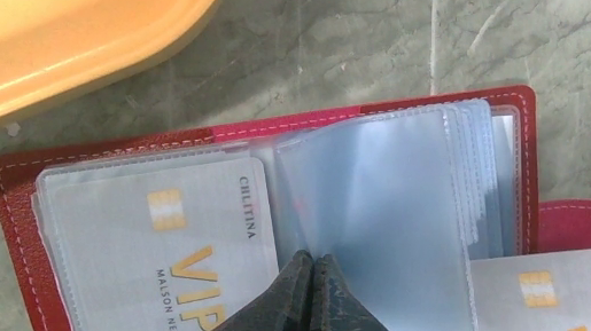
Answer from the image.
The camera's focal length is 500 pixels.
The sideways correction needed to align the end effector with the pale VIP card located at <160, 236> is 4.2cm to the left.
Seen from the camera, the pale VIP card located at <160, 236> lies at a depth of 13.7cm.
Moving straight along its axis, the tool tip reaches the level of the orange tray located at <7, 18> after 3.0cm.
The lateral move that lines the hand up with the orange tray located at <7, 18> is 7.5cm to the left.
